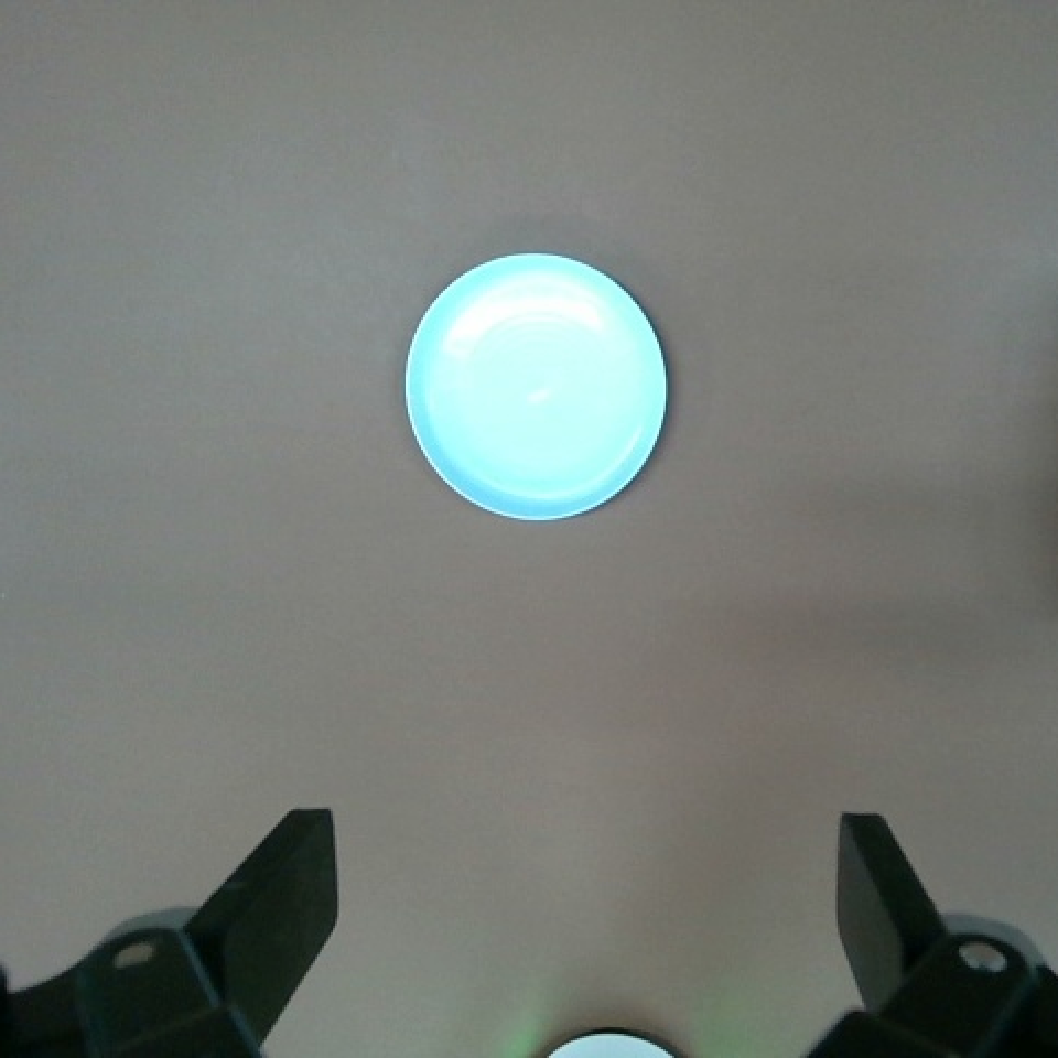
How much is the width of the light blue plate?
About 0.186 m across.
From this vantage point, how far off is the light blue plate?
I'd estimate 0.612 m.
